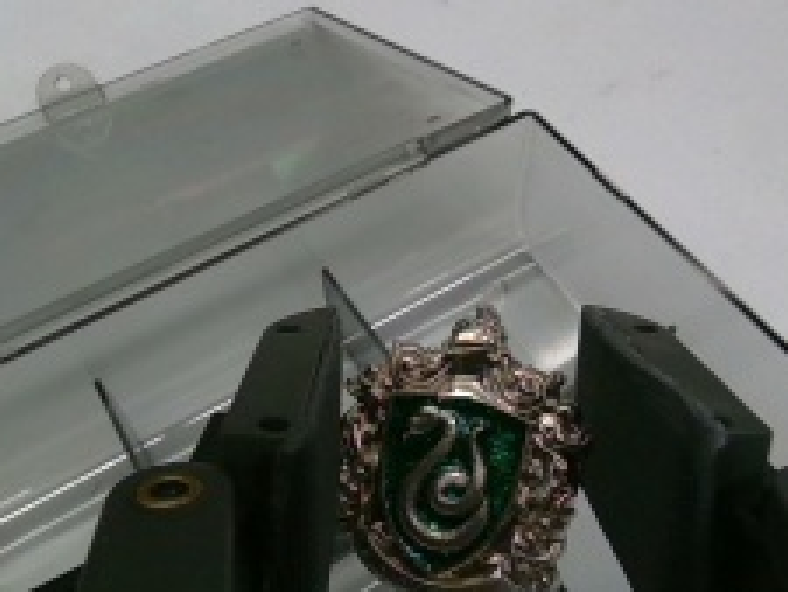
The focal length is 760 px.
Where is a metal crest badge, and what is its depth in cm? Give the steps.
Location: (464, 439)
Opposite edges: (346, 447), (573, 462)
Size in pixels = √((573 - 346)² + (462 - 447)²) = 227 px
Actual size ≈ 2.7 cm
Depth = focal length × actual size / size in pixels = 760 × 2.7 / 227 = 9.0 cm
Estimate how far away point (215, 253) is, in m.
0.172
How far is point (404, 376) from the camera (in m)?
0.093
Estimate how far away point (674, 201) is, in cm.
23.2
